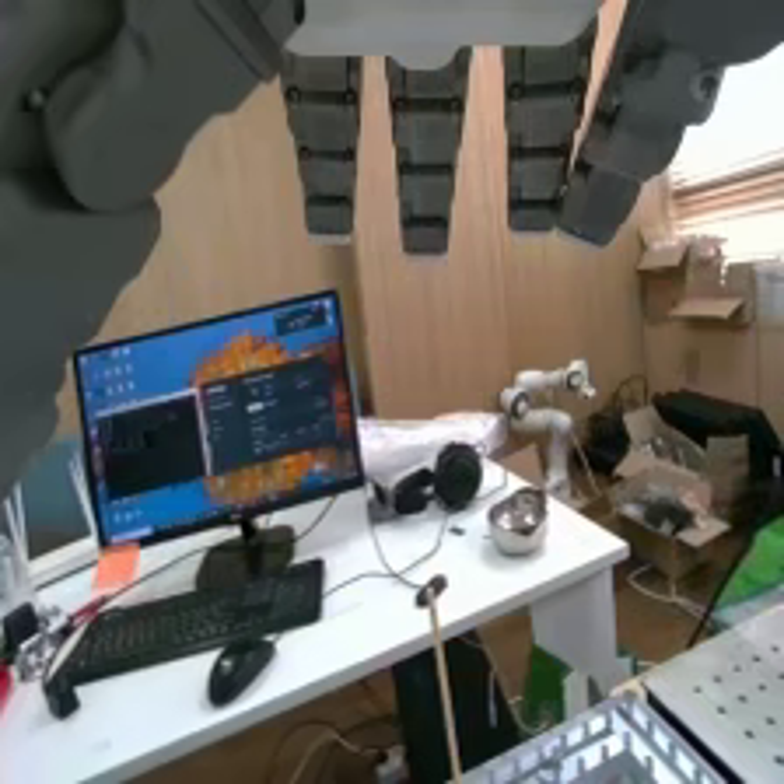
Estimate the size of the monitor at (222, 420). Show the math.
Actual size ≈ 53.6 cm
Endpoints: (90, 452), (349, 391)
Size in the image = √((349 - 90)² + (452 - 391)²) = 266 px
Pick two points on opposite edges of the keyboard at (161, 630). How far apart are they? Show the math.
Actual size ≈ 43.6 cm
Endpoints: (71, 653), (319, 591)
Size in the image = √((319 - 71)² + (653 - 591)²) = 256 px
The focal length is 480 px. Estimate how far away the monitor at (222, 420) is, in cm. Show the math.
Distance from the camera = focal length × actual size / size in the image = 480 × 53.6 / 266 = 96.7 cm
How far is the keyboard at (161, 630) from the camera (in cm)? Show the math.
Distance from the camera = focal length × actual size / size in the image = 480 × 43.6 / 256 = 81.8 cm
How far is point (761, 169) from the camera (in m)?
2.607
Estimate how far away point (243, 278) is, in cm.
266.3
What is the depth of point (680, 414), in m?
2.359
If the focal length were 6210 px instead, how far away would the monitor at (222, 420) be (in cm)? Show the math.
Distance from the camera = focal length × actual size / size in the image = 6210 × 53.6 / 266 = 1251.3 cm
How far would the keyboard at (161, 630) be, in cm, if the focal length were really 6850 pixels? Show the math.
Distance from the camera = focal length × actual size / size in the image = 6850 × 43.6 / 256 = 1166.6 cm
